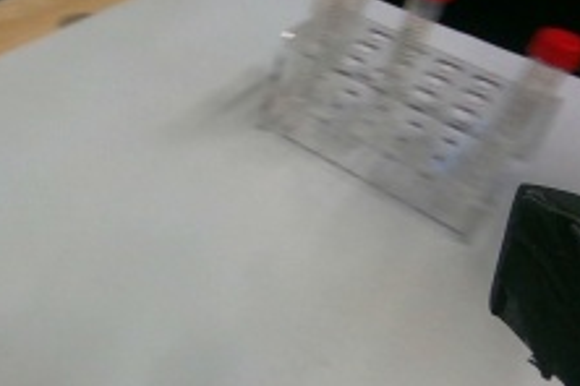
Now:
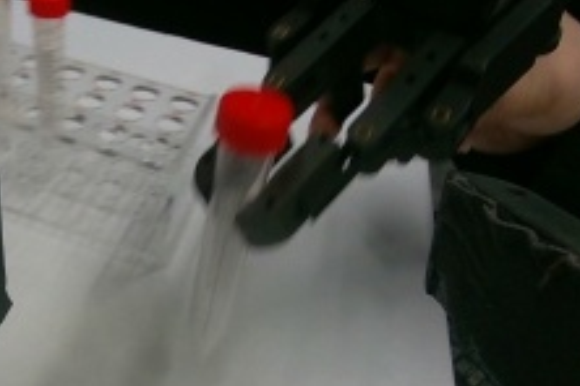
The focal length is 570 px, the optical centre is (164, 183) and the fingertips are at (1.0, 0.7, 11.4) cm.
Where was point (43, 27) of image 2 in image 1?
[423, 4]
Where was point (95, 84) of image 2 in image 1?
[437, 66]
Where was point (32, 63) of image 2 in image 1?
[381, 36]
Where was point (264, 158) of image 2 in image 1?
out of view
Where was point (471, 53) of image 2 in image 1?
out of view
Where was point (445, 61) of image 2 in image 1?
out of view
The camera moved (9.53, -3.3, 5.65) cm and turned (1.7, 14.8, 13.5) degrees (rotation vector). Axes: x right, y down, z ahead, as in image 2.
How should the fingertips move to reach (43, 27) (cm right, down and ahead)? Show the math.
Same point in image 1: (423, 4)
Lens distortion: small
Without the rotation = (423, 4) rotated by (-1.7, -14.8, -13.5) degrees = (219, -1)
Parallax in x = 219 − 43 = 176 px
Pixels from centre = 219 − 164 = 55 px
Depth = (focal length × move right − pixels from centre × move ahead) ÷ parallax = (570 × 9.53 − 55 × 5.65) ÷ 176 = (5432.1 − 310.75) ÷ 176 = 5121.35 ÷ 176 = 29.1 cm
Right of the camera = (x − centre x) × depth ÷ focal length = (43 − 164) × 29.1 ÷ 570 = -6.2 cm
Down from the camera = (y − centre y) × depth ÷ focal length = (27 − 183) × 29.1 ÷ 570 = -8.0 cm
From the fingertips = (right, down, depth) − fingertips = (-6.2, -8.0, 29.1) − (1.0, 0.7, 11.4) = (-7.2, -8.7, 17.7) cm
Between the fingers? no
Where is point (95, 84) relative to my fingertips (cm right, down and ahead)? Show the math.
Same point in image 1: (437, 66)
Lens distortion: small
Without the rotation = (437, 66) rotated by (-1.7, -14.8, -13.5) degrees = (244, 53)
Parallax in x = 244 − 95 = 149 px
Pixels from centre = 244 − 164 = 80 px
Depth = (focal length × move right − pixels from centre × move ahead) ÷ parallax = (570 × 9.53 − 80 × 5.65) ÷ 149 = (5432.1 − 452) ÷ 149 = 4980.1 ÷ 149 = 33.4 cm
Right of the camera = (x − centre x) × depth ÷ focal length = (95 − 164) × 33.4 ÷ 570 = -4.0 cm
Down from the camera = (y − centre y) × depth ÷ focal length = (84 − 183) × 33.4 ÷ 570 = -5.8 cm
From the fingertips = (right, down, depth) − fingertips = (-4.0, -5.8, 33.4) − (1.0, 0.7, 11.4) = (-5.0, -6.5, 22.0) cm
Between the fingers? no
